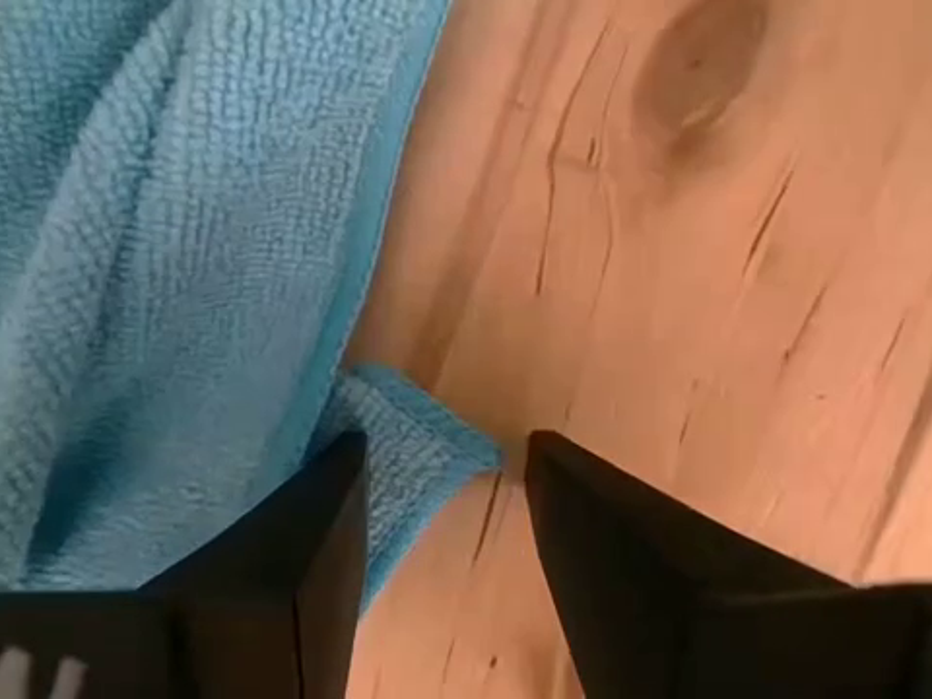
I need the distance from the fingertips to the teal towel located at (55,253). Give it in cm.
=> Around 7.3 centimeters
